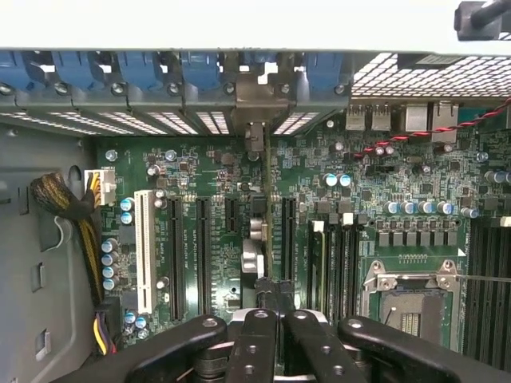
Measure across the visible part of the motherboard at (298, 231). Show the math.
Real span ≈ 27.4 cm
Edge pixels: (102, 231), (471, 232)
Span in the image = √((471 - 102)² + (232 - 231)²) = 369 px
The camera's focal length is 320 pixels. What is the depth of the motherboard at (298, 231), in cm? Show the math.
Distance from the camera = focal length · real span / span in the image = 320 · 27.4 / 369 = 23.8 cm
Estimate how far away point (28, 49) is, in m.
0.073
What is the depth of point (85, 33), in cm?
7.2
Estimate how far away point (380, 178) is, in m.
0.231
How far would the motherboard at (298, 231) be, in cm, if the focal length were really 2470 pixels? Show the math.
Distance from the camera = focal length · real span / span in the image = 2470 · 27.4 / 369 = 183.4 cm
